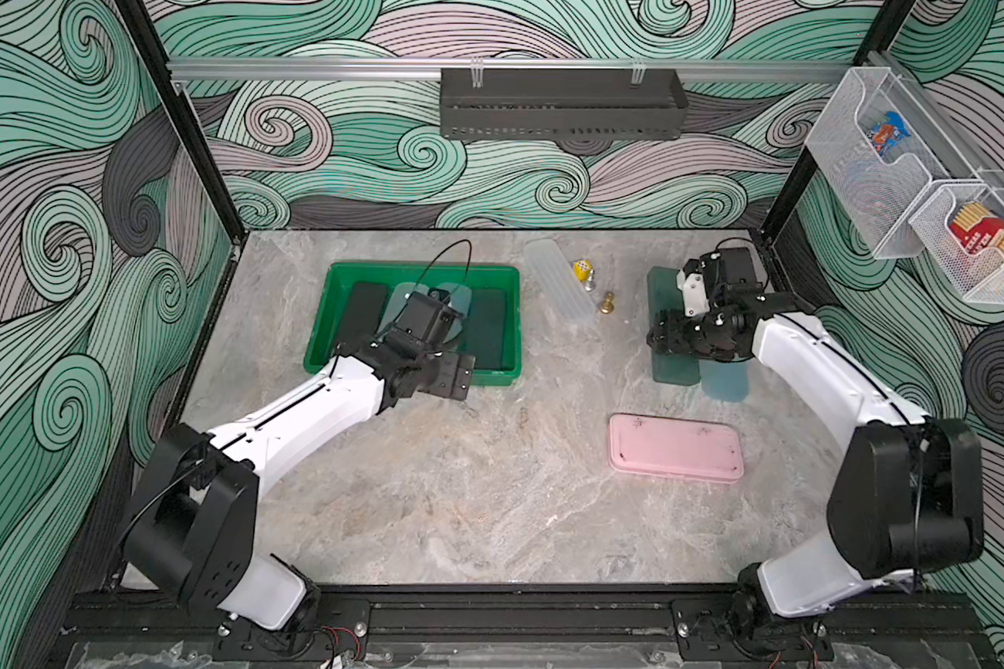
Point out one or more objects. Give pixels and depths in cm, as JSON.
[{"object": "black base rail", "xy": [867, 625], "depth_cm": 76.5}, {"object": "pink pencil case", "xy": [640, 444], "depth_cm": 89.7}, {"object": "blue red small item", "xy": [893, 130], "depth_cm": 84.4}, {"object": "red yellow box", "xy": [976, 227], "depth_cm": 67.4}, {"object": "upright clear pencil case", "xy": [557, 277], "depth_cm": 113.6}]
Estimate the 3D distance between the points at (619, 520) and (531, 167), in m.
0.676
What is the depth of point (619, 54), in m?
0.971
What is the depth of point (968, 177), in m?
0.730
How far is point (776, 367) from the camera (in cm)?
60.5
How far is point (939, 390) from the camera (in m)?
0.828
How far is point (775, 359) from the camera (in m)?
0.605
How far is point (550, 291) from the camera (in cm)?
112.4
